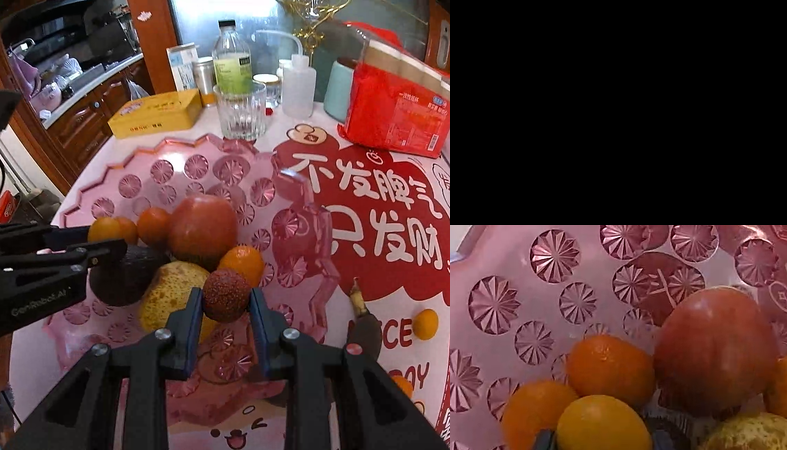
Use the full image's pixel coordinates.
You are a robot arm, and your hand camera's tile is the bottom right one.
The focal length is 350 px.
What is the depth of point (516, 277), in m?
0.176
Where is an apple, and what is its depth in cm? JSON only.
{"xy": [715, 354], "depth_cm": 14.8}
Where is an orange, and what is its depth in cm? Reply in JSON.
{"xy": [604, 445], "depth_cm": 10.6}
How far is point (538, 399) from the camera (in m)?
0.147
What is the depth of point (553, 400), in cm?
14.8
